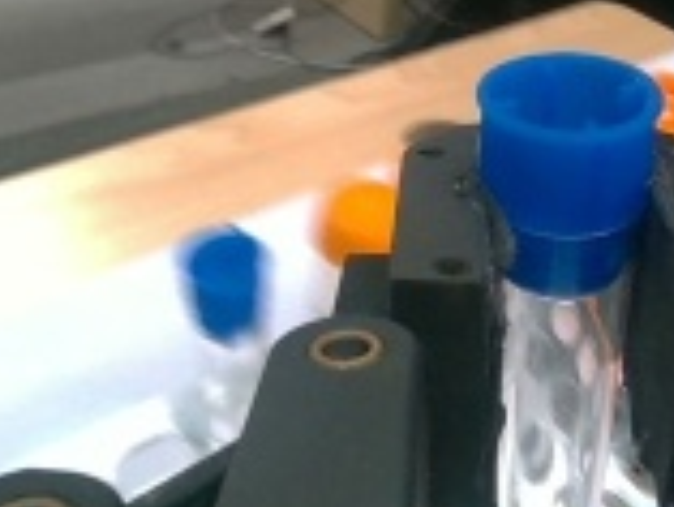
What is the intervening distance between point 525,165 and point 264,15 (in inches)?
80.72

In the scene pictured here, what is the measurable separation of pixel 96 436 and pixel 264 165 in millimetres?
192

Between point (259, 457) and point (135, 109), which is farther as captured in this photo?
point (135, 109)

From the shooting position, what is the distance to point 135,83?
1.802 meters

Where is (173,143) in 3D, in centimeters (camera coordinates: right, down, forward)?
(-8.0, -5.6, 48.0)

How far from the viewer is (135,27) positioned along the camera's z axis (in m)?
1.975

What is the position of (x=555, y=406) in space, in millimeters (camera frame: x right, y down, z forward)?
(24, 17, 101)

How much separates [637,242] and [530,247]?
0.038ft

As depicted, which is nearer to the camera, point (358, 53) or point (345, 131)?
point (345, 131)

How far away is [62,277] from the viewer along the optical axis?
0.397 m

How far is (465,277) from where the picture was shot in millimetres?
79

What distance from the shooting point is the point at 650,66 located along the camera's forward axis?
54.9 centimetres

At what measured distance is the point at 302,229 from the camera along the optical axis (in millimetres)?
399

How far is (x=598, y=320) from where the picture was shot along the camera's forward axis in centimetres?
9.7

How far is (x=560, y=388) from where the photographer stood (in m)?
0.100

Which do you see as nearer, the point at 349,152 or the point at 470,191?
the point at 470,191

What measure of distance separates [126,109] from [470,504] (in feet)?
5.615
